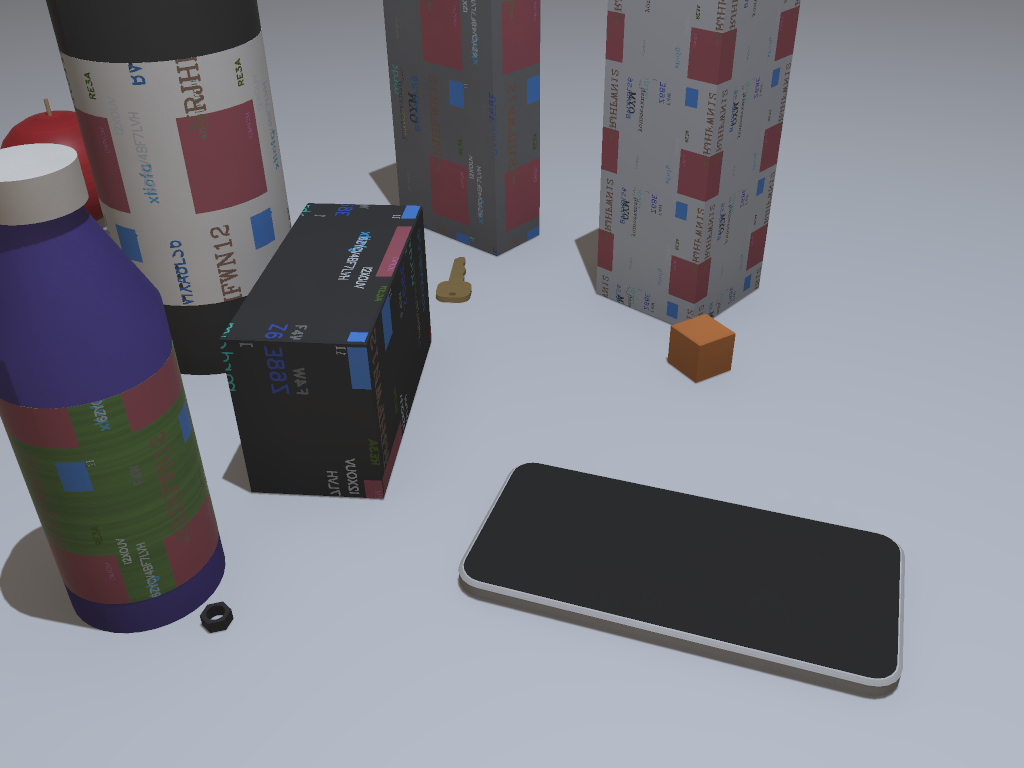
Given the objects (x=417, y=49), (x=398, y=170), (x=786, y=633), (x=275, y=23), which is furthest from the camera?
(x=275, y=23)

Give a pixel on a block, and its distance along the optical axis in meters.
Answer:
[701,347], 0.466 meters

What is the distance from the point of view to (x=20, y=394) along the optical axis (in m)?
0.29

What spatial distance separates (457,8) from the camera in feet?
1.74

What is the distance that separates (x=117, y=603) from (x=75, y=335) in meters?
0.11

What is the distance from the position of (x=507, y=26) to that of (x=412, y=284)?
0.17 m

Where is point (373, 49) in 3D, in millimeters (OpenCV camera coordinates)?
(-140, -339, 986)

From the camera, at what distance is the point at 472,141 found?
1.856 ft

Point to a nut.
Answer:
[214,612]

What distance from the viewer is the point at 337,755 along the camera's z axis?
307 mm

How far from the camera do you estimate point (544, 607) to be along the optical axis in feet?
1.15

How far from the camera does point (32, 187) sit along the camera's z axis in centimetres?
27.1

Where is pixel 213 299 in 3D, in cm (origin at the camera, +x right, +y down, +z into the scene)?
(-14.4, -4.1, 46.8)

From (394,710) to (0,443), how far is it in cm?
24.5

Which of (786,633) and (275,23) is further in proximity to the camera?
(275,23)

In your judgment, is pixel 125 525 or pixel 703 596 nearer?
pixel 125 525

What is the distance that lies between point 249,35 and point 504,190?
189 millimetres

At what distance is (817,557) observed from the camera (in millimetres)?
365

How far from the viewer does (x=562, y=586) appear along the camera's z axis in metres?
0.35
